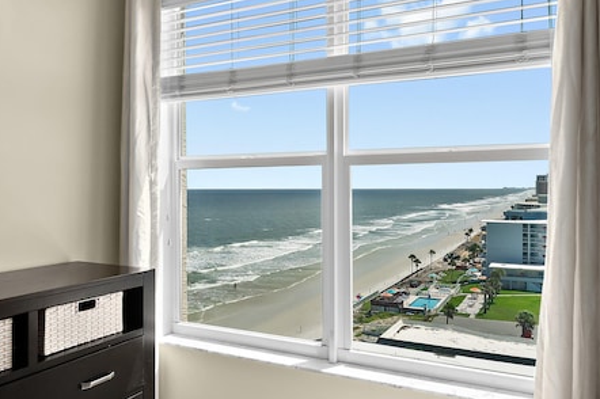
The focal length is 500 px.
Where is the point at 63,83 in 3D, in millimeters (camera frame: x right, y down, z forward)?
(-1106, -542, 2297)

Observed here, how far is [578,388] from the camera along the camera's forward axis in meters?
1.58

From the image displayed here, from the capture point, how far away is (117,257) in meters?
2.59

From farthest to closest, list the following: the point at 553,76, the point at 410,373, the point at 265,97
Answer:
the point at 265,97, the point at 410,373, the point at 553,76

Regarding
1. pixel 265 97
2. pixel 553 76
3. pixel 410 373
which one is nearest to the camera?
pixel 553 76

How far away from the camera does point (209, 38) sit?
2501mm

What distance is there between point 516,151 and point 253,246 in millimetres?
1309

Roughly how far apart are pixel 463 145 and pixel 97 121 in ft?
5.73

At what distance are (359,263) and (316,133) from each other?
633 millimetres

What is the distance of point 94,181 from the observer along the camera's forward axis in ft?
8.08

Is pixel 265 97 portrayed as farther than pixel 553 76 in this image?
Yes

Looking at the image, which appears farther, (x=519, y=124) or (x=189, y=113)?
(x=189, y=113)

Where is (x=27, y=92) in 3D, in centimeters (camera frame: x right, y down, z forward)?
(-119, -47, 215)

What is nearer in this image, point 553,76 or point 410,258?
point 553,76

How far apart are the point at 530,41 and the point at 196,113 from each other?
1642mm

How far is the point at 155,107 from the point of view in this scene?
2.50 metres

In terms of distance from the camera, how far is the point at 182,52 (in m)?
2.60

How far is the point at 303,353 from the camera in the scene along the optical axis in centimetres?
233

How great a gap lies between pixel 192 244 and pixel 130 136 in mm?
659

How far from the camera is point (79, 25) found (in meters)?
2.36

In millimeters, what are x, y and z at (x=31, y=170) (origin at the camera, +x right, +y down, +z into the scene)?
(-1180, -129, 2170)

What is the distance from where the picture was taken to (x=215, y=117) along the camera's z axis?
260cm

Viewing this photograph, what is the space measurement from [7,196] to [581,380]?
225 centimetres
